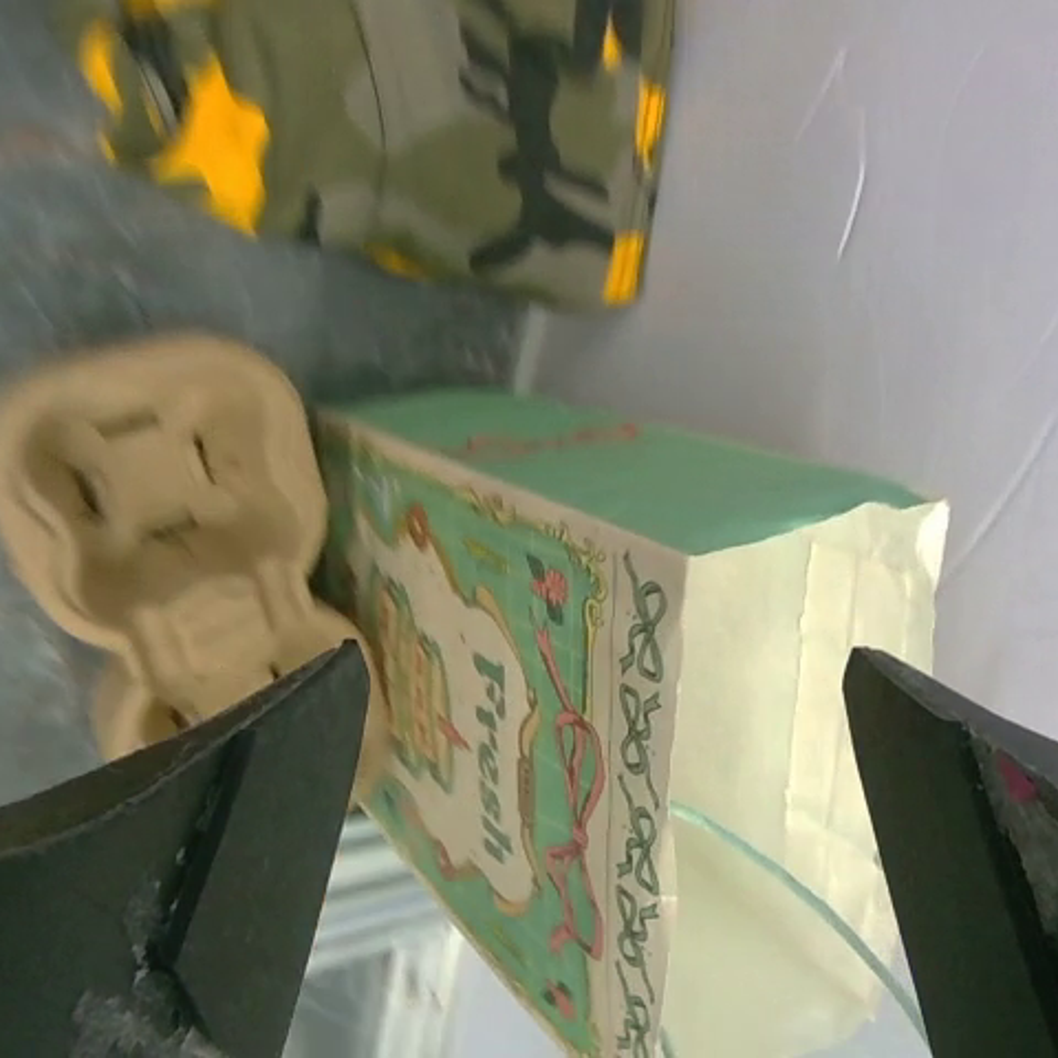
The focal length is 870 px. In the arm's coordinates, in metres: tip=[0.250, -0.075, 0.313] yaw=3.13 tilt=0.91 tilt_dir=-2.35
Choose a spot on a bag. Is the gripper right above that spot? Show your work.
Bag: pixel (613, 611)
Where the gripper would land: (168, 459)
Error right in the image ≈ 0.056 m
Error up in the image ≈ -0.024 m
Image right, in the arm's axes = (cos(yaw), sin(yaw)) = (cos(3.13), sin(3.13)) = (-1.000, 0.012)
Image up, in the arm's axes = (-sin(yaw), cos(yaw)) = (-0.012, -1.000)
Move = error right × image right + error up × image up = 0.056 × (-1.000, 0.012) + (-0.024) × (-0.012, -1.000) = (-0.056, 0.025) m
Target = tip + move = (0.250, -0.075) + (-0.056, 0.025) = (0.194, -0.050) m
Length of the move = √((-0.056)² + 0.025²) = 0.061 m
Lined up (within 0.02 m)? 0.061 ≥ 0.02, so no
